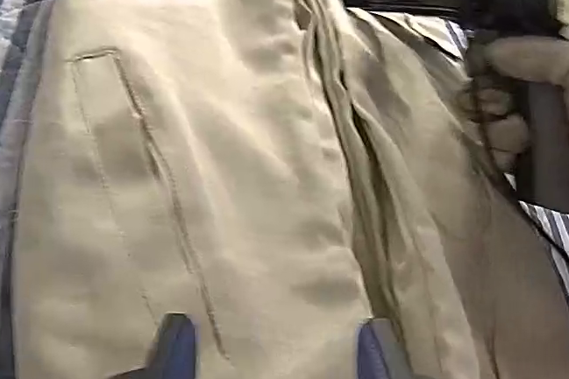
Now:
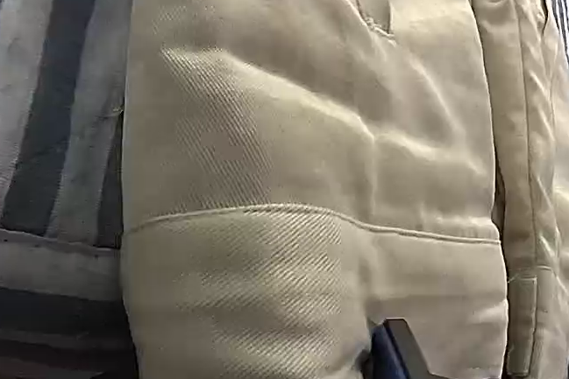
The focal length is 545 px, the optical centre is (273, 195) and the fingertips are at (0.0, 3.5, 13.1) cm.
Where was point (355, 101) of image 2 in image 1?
out of view
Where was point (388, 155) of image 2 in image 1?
out of view
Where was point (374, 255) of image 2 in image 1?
out of view
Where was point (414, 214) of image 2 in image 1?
out of view
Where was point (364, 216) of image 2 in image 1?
out of view
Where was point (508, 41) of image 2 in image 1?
[415, 307]
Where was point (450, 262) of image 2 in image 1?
out of view
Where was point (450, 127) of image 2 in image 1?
out of view
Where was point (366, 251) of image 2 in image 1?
out of view
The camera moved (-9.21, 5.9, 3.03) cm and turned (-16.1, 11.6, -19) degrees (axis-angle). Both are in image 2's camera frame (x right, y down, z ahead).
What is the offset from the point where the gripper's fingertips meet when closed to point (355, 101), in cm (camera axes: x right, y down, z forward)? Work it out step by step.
Same point in image 1: out of view, so can't triangulate
Estimated depth ~ 12.1 cm
Right of the camera = (x - centre x) * depth / focal length = (355 - 273) * 12.1 / 545 = 1.8 cm
Down from the camera = (y - centre y) * depth / focal length = (101 - 195) * 12.1 / 545 = -2.1 cm
Offset = (right, down, depth) - fingertips = (1.8, -2.1, 12.1) - (0.0, 3.5, 13.1) = (1.8, -5.6, -1.0) cm
Between the fingers? no
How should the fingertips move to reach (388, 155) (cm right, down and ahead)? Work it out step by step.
Same point in image 1: out of view, so can't triangulate
Estimated depth ~ 13.0 cm
Right of the camera = (x - centre x) * depth / focal length = (388 - 273) * 13.0 / 545 = 2.7 cm
Down from the camera = (y - centre y) * depth / focal length = (155 - 195) * 13.0 / 545 = -1.0 cm
Offset = (right, down, depth) - fingertips = (2.7, -1.0, 13.0) - (0.0, 3.5, 13.1) = (2.7, -4.5, -0.1) cm
Between the fingers? no
